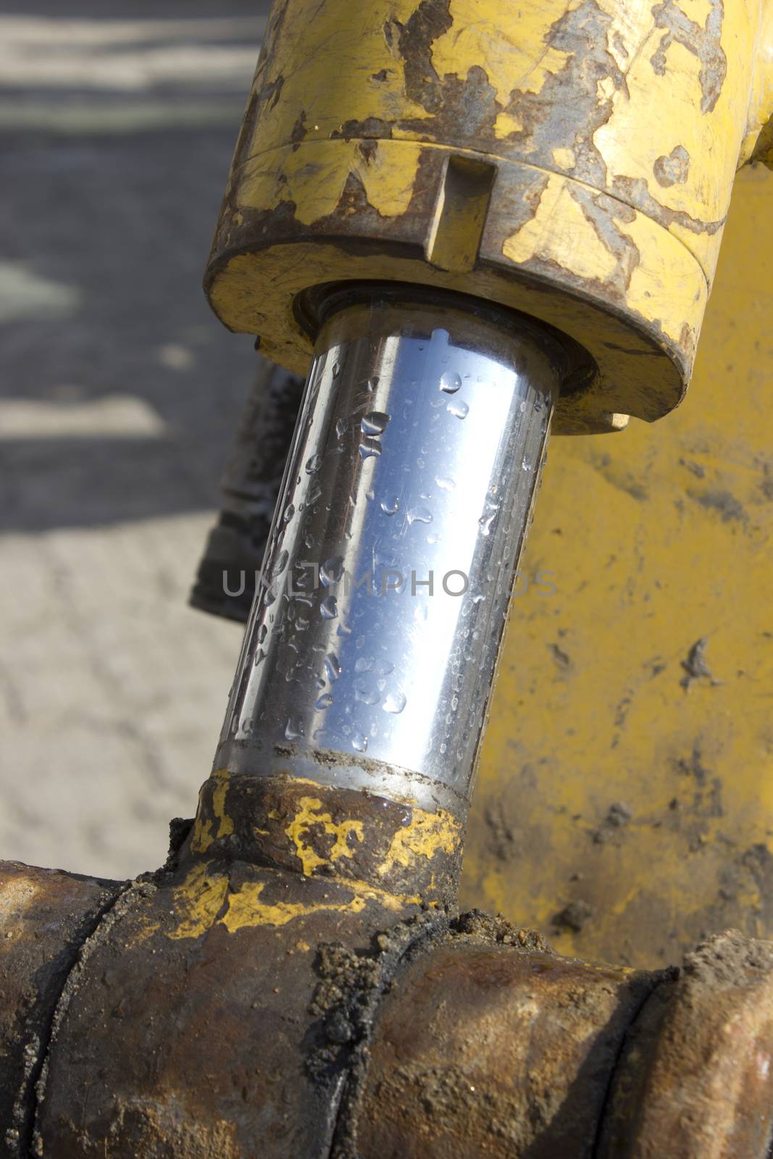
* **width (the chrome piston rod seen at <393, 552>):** 70mm.
